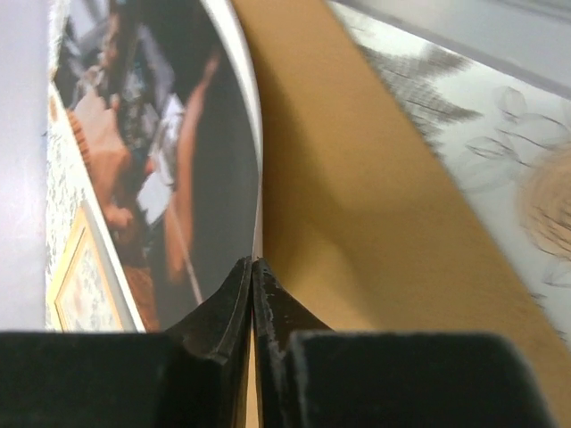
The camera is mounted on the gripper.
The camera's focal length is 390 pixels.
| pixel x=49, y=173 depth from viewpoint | 0.58 meters |
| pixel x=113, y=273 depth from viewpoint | 0.42 meters |
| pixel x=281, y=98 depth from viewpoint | 0.20 meters |
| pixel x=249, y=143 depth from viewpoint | 0.22 meters |
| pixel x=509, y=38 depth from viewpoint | 0.13 meters |
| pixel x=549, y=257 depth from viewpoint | 0.13 meters |
